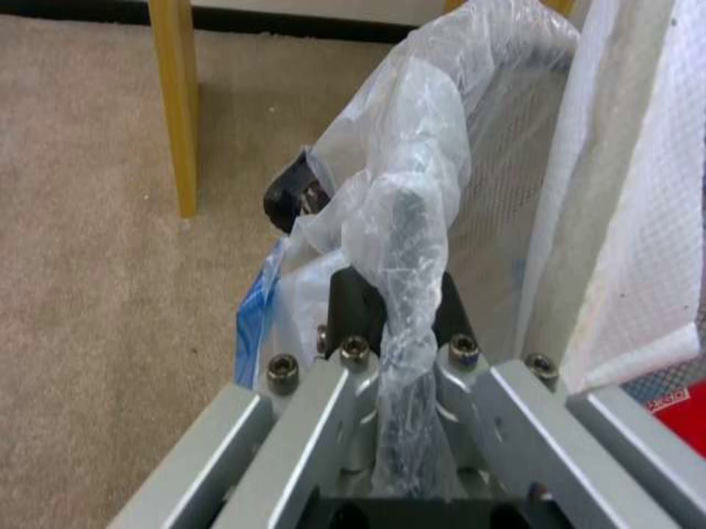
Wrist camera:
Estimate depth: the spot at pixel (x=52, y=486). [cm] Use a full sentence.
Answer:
The estimated depth of the spot at pixel (x=52, y=486) from the camera is 36.1 cm.
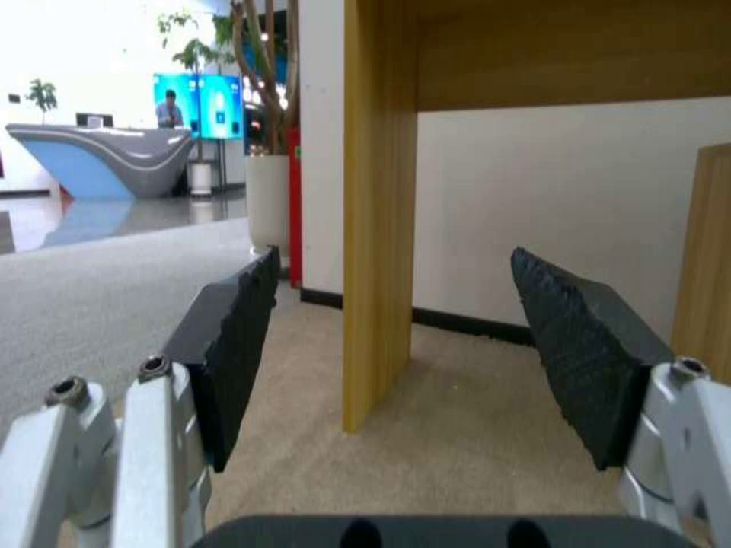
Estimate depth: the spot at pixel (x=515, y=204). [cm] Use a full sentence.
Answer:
The estimated depth of the spot at pixel (x=515, y=204) from the camera is 123.3 cm.
